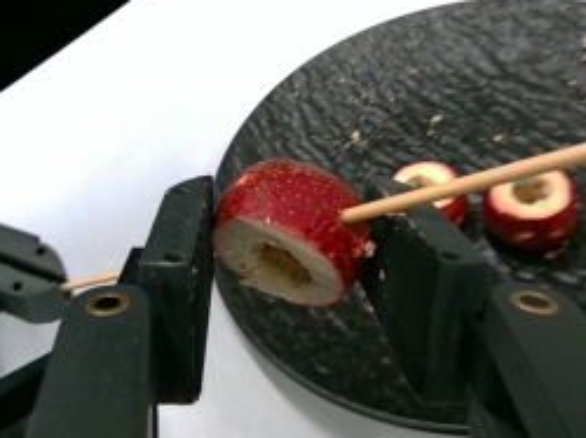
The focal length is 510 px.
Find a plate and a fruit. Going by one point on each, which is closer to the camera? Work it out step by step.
Plate: at (481, 83), depth ≈ 23.6 cm
Fruit: at (294, 251), depth ≈ 9.3 cm
Depths: 9.3 < 23.6
Answer: fruit
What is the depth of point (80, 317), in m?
0.064
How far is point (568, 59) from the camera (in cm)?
22.0
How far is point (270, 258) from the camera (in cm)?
10.6
